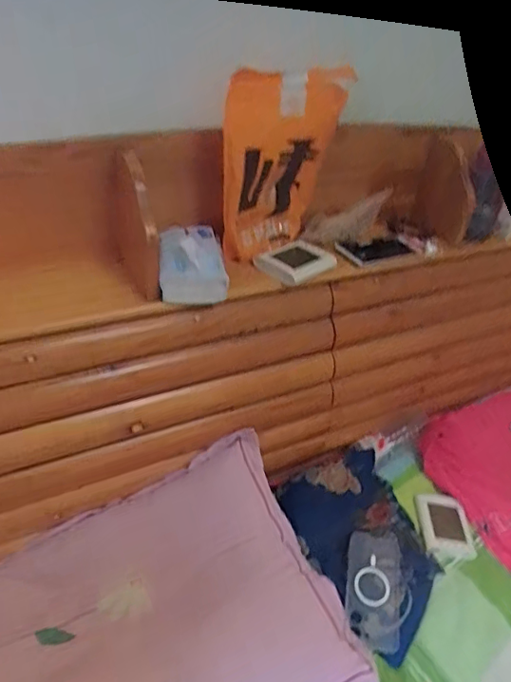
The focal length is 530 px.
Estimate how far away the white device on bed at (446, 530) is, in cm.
95.5
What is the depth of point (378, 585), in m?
0.821
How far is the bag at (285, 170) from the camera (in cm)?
83.0
